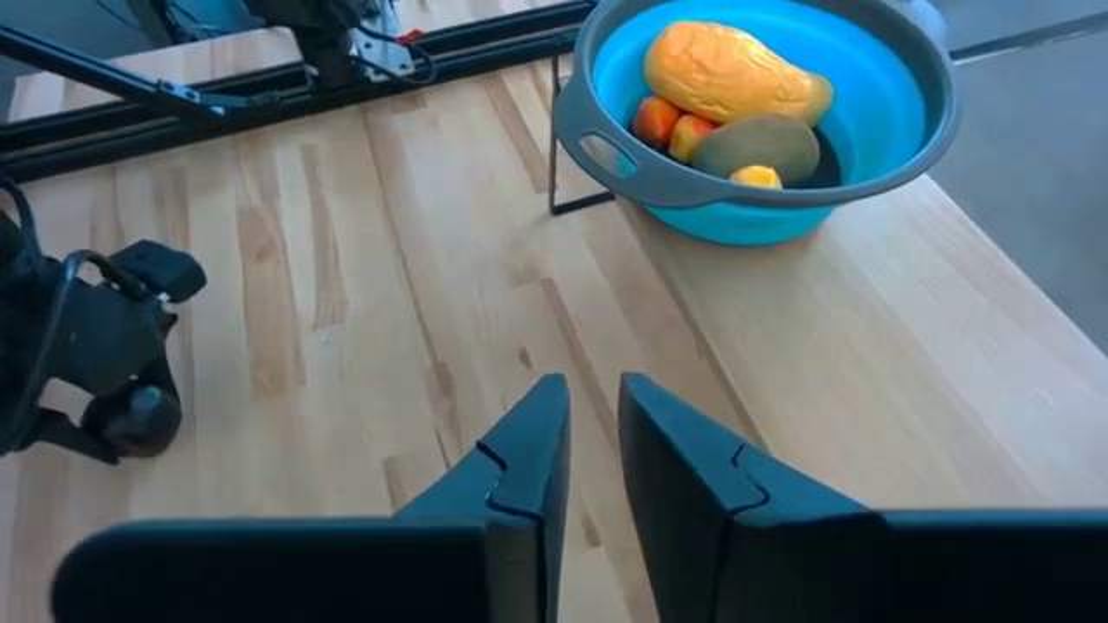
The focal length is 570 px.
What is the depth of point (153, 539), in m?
0.04
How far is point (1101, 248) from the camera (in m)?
1.59
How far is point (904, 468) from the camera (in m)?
0.27
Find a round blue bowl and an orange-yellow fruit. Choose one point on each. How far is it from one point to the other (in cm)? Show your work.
Round blue bowl: pixel (849, 40), depth ≈ 34.4 cm
Orange-yellow fruit: pixel (717, 71), depth ≈ 33.3 cm
Difference across the image ≈ 8.9 cm
Depth difference = 34.4 - 33.3 = 1.1 cm
Distance = √(difference across the image² + depth difference²) = √(8.9² + 1.1²) = 9.0 cm
